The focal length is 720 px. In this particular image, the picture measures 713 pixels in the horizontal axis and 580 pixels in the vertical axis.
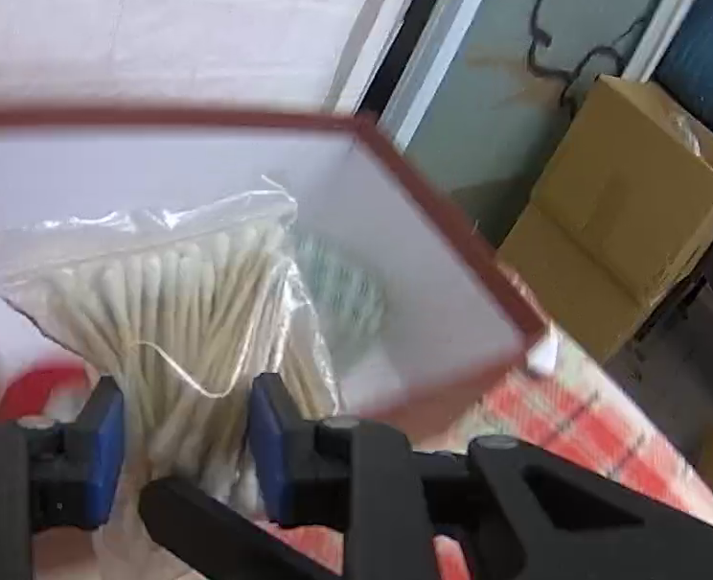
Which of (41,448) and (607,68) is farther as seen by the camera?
(607,68)

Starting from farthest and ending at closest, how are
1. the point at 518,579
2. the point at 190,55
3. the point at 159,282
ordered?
the point at 190,55, the point at 159,282, the point at 518,579

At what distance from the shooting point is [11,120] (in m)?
0.287

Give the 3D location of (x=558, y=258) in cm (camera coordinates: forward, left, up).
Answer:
(134.3, -39.2, 5.4)

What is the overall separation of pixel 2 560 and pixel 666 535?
0.072m

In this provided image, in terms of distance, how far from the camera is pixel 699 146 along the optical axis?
1.381 meters

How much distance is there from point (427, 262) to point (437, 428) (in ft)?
0.323

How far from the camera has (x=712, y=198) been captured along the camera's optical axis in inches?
44.10

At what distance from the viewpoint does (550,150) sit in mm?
1424

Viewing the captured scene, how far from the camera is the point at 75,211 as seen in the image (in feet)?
1.163

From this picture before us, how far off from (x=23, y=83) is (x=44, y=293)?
0.419 m

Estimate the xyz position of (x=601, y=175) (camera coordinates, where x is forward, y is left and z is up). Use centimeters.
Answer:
(124.5, -45.5, 19.5)

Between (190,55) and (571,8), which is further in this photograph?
(571,8)

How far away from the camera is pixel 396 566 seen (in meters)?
0.070

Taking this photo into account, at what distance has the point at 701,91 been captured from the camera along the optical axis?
1.412 m

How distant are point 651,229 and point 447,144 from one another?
0.448 meters

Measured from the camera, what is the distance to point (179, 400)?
5.54 inches

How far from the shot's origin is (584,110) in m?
1.237

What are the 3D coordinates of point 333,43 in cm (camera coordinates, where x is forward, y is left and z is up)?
(72.6, 1.8, 25.8)

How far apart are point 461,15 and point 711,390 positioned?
148.5 centimetres

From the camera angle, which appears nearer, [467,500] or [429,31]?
[467,500]

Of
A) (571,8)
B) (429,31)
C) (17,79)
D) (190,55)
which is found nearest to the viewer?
(17,79)

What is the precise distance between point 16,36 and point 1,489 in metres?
0.471
